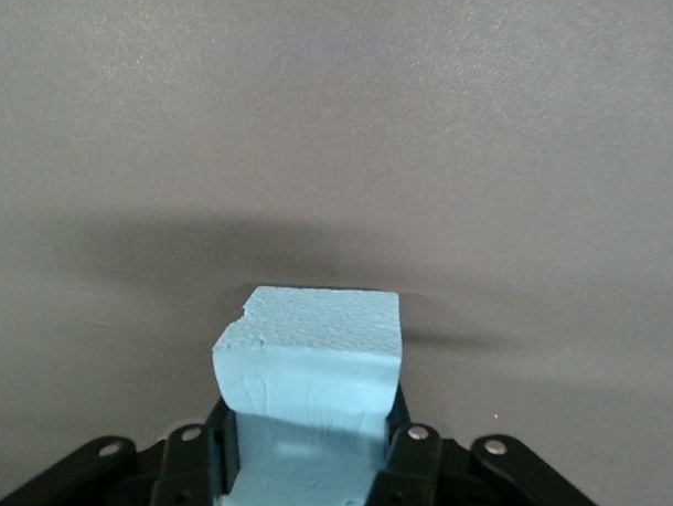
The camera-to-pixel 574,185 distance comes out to 18 cm.
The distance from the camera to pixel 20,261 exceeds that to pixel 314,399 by 8 cm.
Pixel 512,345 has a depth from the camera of 20 cm.
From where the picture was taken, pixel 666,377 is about 20 cm away.
